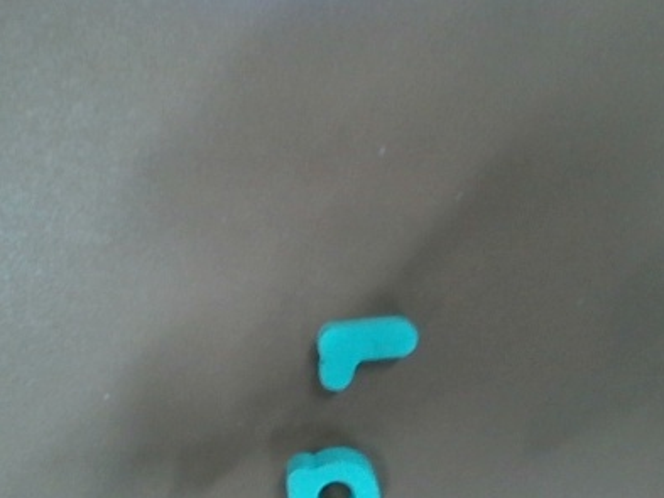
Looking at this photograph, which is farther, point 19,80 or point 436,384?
point 436,384

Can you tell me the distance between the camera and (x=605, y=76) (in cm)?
17.2

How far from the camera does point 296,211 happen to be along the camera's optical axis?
16.8 centimetres

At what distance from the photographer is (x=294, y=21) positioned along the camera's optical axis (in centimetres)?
16.2

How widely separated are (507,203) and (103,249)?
10.5cm

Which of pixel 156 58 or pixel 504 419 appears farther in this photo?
pixel 504 419

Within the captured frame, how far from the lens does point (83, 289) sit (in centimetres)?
16.5

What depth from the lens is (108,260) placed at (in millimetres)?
165

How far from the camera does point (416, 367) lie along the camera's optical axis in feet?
0.582

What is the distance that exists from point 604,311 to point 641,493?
2.36 inches

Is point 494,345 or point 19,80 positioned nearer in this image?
point 19,80

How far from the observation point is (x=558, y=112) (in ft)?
0.565

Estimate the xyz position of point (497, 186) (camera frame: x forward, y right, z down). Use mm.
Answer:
(173, 44, -16)

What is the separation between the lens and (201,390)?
0.564 ft

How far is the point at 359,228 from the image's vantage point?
0.560 ft

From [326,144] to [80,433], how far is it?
0.323 ft

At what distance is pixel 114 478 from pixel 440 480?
9.0 cm

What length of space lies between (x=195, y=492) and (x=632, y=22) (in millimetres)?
171

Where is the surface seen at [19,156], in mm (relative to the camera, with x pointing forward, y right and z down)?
(160, -75, -22)

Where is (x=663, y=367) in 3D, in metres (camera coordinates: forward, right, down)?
(0.186, 0.097, 0.035)
